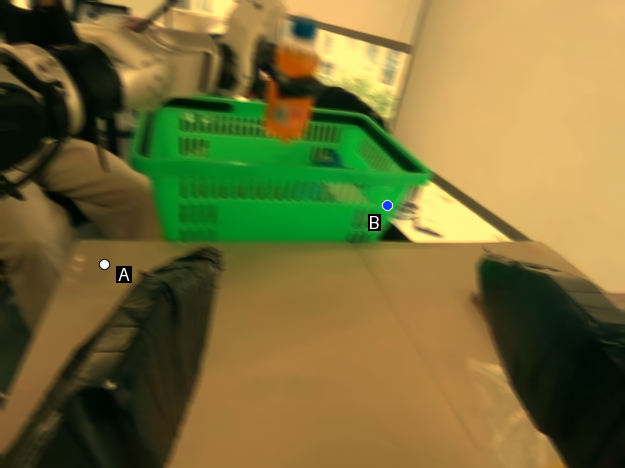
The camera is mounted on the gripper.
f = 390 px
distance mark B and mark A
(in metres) 0.371 m
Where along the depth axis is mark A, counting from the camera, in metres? 0.446 m
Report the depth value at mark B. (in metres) 0.540 m
